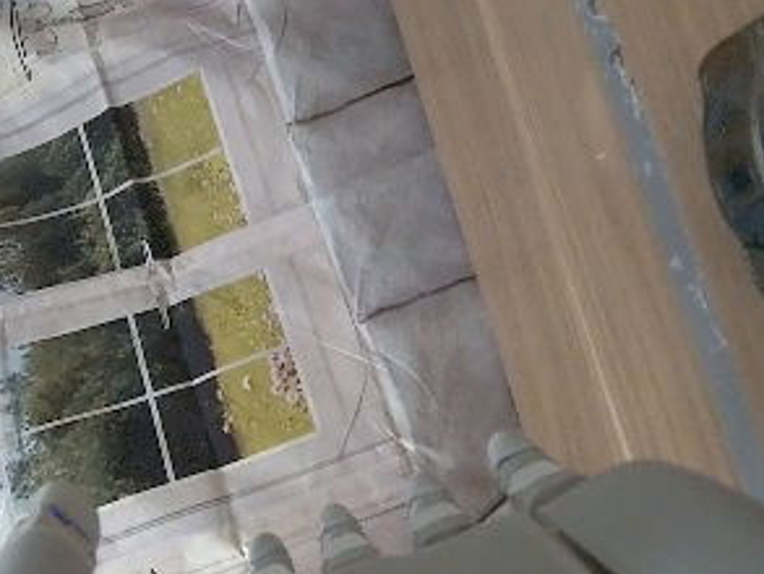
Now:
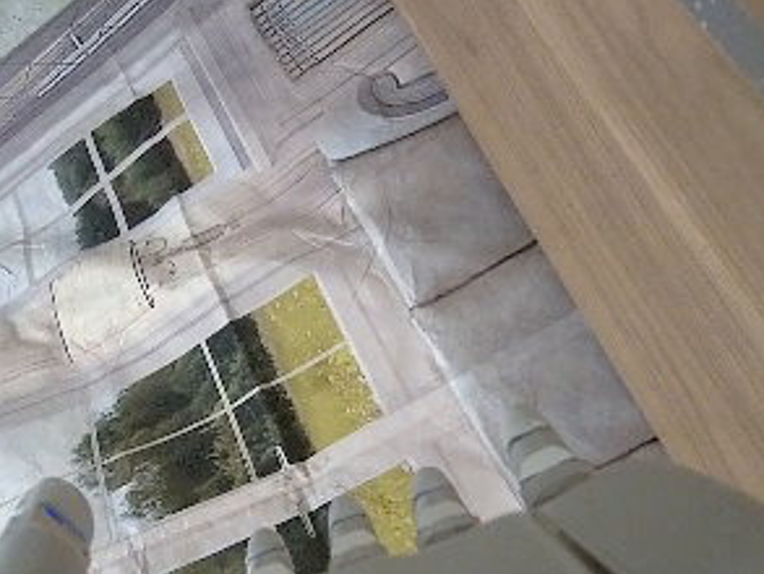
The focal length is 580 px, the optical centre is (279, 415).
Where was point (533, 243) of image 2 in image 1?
[410, 78]
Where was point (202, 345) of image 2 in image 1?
[78, 129]
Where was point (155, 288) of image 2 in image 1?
[33, 58]
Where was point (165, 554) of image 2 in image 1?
[24, 327]
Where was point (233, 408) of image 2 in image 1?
[105, 198]
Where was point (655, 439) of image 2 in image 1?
[472, 277]
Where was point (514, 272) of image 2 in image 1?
[388, 103]
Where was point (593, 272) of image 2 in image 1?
[445, 108]
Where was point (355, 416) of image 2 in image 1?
[222, 222]
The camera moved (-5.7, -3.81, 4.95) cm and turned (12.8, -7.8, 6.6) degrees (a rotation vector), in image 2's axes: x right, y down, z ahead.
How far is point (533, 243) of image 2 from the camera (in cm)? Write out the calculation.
Same point in image 1: (410, 78)
Lens distortion: small, but non-square pixels can throw off triangulation
Depth ≈ 52.2 cm
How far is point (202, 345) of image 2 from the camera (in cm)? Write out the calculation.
Same point in image 1: (78, 129)
Lens distortion: small, but non-square pixels can throw off triangulation
Depth ≈ 58.1 cm
